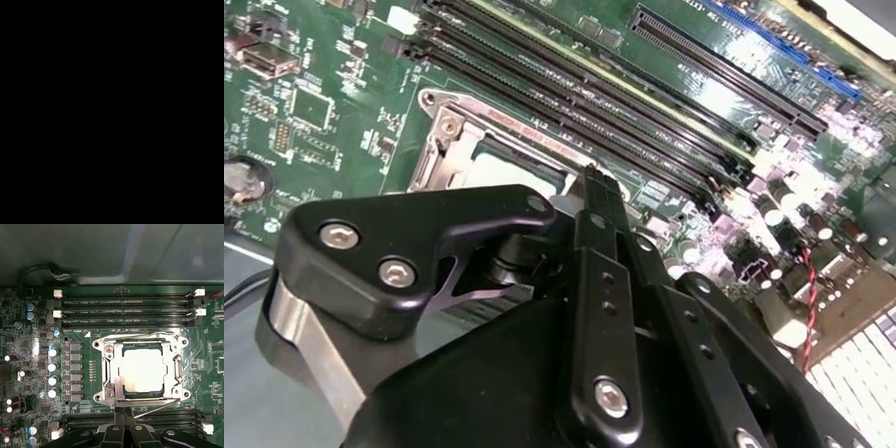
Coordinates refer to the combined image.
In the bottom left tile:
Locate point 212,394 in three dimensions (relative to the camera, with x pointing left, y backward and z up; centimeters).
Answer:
(-10.8, -19.4, -6.4)

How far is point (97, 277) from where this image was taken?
7.49 inches

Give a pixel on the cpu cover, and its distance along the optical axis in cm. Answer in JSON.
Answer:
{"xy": [109, 372], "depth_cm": 18.8}

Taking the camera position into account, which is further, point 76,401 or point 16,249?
point 76,401

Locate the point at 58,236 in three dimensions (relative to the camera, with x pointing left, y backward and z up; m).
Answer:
(0.035, -0.121, 0.065)

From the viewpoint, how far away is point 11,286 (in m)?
0.198

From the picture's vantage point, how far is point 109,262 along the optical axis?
15.8cm

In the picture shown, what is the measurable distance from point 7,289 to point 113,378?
14.6cm

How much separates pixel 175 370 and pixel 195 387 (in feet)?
0.102

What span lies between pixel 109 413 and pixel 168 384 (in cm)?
6.7

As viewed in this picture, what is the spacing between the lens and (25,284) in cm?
19.3

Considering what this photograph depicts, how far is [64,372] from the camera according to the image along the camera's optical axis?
0.192 metres

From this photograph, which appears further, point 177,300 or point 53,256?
point 177,300

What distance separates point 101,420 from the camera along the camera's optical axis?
0.186 metres

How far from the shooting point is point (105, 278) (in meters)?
0.190

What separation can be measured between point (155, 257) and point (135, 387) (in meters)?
0.121

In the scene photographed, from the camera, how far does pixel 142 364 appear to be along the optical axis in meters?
0.186

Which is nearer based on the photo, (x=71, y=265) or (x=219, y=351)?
(x=71, y=265)
